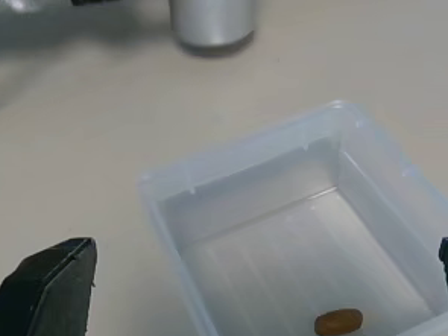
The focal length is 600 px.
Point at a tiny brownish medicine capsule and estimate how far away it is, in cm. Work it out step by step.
Location: (337, 324)
Endpoints: (315, 323), (362, 323)
Span in pixels = 362 − 315 = 47 px
Physical span ≈ 1.9 cm
Depth = focal length × physical span ÷ span in pixels = 600 × 1.9 ÷ 47 = 24.3 cm
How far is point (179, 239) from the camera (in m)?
0.286
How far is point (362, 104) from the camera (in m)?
0.342
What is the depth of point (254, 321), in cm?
25.8
